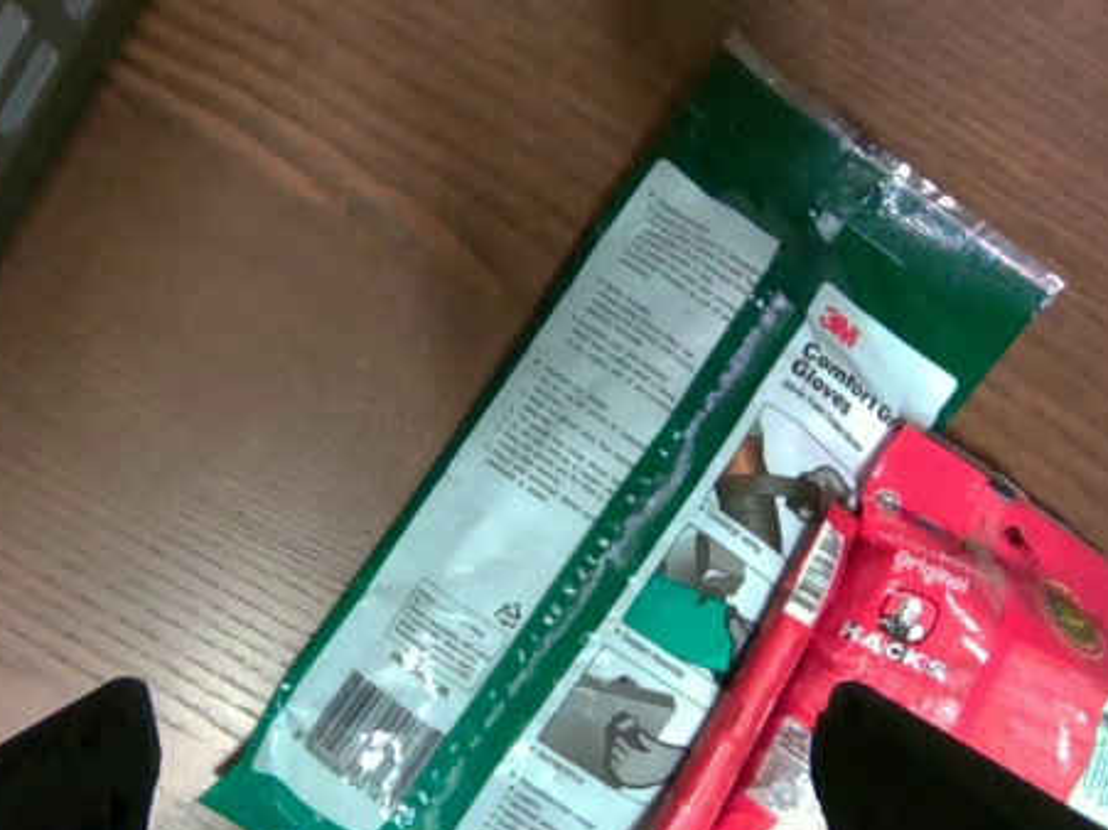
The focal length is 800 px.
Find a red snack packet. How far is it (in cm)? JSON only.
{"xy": [979, 617], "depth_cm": 24.8}
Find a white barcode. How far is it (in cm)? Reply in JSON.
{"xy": [372, 740], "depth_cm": 25.9}
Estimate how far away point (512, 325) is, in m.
0.27
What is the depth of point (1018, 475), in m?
0.29
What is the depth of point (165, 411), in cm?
26.6
